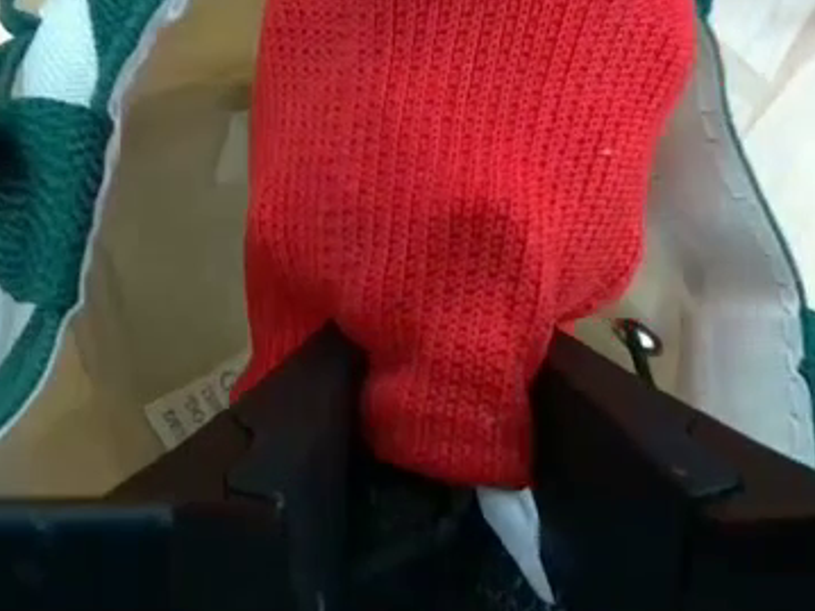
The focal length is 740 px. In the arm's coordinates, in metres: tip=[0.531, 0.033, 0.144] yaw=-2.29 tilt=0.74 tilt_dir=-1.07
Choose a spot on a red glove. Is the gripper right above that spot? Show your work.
Red glove: pixel (459, 128)
Where the gripper would land: (431, 347)
Offset right in the image ~ -0.005 m (measured in the arm's xy plane; from this camera angle, the point appears right of the landing spot)
Offset up in the image ~ 0.024 m
Image right, in the arm's axes = (cos(yaw), sin(yaw)) = (cos(-2.29), sin(-2.29)) = (-0.659, -0.752)
Image up, in the arm's axes = (-sin(yaw), cos(yaw)) = (0.752, -0.659)
Move = offset right * image right + offset up * image up = -0.005 * (-0.659, -0.752) + 0.024 * (0.752, -0.659) = (0.021, -0.012) m
Goal = tip + move = (0.531, 0.033) + (0.021, -0.012) = (0.552, 0.021) m
Length of the move = sqrt(0.021**2 + (-0.012)**2) = 0.024 m
Lined up (within 0.02 m)? 0.024 >= 0.02, so no
